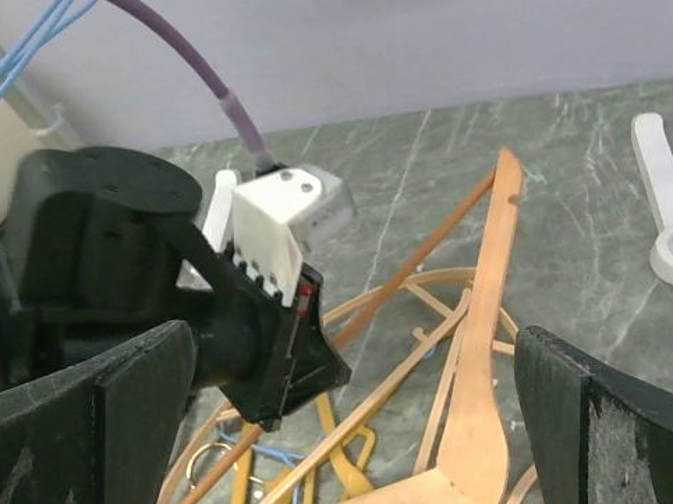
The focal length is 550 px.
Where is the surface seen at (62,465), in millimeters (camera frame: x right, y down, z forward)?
(-44, 34, 90)

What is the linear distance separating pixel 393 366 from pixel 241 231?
0.260m

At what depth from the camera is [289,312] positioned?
305 millimetres

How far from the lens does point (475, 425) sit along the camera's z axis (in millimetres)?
330

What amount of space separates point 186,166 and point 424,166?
13.21 inches

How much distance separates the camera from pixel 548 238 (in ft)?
1.813

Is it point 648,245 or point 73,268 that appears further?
point 648,245

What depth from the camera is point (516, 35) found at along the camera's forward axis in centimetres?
63.7

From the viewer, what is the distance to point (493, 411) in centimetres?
33.4

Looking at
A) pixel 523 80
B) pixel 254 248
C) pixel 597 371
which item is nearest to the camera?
pixel 597 371

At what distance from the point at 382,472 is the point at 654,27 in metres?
0.571

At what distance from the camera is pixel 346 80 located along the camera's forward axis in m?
0.710

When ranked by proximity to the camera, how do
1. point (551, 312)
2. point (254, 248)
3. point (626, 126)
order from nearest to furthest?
point (254, 248)
point (551, 312)
point (626, 126)

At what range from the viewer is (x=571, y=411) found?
101 mm

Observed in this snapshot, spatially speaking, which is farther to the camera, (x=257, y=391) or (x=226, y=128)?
(x=226, y=128)

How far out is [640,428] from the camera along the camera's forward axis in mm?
76

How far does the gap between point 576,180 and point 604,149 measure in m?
0.056

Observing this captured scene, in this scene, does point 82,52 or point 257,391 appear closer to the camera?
point 257,391

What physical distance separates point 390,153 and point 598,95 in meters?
0.266

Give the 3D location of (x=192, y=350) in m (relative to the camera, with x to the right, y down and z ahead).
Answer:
(-0.040, 0.027, 0.154)

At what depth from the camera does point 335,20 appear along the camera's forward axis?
0.649 meters

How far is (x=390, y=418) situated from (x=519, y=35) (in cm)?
46.3

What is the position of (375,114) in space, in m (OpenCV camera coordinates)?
(0.053, -0.185, 0.745)
